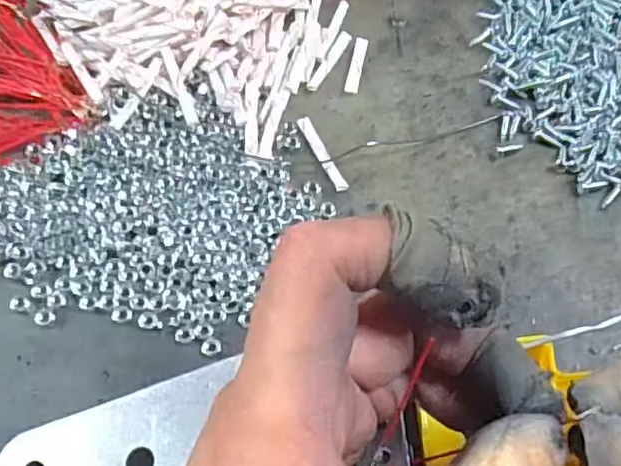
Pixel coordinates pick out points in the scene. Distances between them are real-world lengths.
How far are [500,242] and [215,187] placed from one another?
12.0 centimetres

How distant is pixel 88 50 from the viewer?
0.284 meters

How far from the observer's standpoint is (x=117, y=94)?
0.914ft

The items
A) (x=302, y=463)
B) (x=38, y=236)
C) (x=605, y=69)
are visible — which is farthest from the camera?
(x=605, y=69)

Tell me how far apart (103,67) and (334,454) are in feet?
0.706

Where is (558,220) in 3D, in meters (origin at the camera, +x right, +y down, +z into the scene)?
(0.105, -0.005, 0.268)

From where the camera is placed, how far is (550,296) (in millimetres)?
254

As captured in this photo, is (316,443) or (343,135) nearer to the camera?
(316,443)

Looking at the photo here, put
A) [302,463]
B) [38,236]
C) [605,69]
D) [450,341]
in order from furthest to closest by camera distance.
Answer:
1. [605,69]
2. [38,236]
3. [450,341]
4. [302,463]

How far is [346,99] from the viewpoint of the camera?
0.951 ft

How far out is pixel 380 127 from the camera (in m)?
0.285

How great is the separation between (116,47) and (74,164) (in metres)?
0.056

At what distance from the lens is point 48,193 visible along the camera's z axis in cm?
26.5

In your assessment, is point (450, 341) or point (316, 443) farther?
point (450, 341)

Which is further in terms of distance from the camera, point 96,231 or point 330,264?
point 96,231

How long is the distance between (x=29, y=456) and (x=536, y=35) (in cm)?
27.5

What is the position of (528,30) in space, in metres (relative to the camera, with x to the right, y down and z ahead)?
(0.103, -0.096, 0.299)

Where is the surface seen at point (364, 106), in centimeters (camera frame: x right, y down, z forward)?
(2.5, -5.7, 28.9)

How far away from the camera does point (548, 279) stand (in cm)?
25.7

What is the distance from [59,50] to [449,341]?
22.2 cm

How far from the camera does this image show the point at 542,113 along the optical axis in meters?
0.285

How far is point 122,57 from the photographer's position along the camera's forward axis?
0.282m
